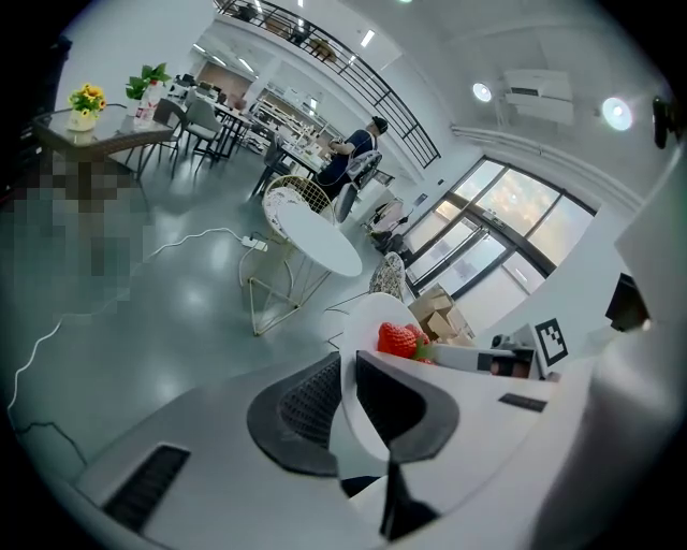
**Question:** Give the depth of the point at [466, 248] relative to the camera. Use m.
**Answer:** That's 3.30 m.

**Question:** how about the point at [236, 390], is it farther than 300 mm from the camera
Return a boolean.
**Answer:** True

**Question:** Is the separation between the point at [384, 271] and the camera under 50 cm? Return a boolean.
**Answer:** False

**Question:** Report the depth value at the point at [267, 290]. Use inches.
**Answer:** 45 in from the camera.

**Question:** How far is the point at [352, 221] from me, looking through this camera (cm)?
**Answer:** Looks like 505 cm.

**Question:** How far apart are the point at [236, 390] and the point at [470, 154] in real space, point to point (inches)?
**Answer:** The distance is about 268 in.

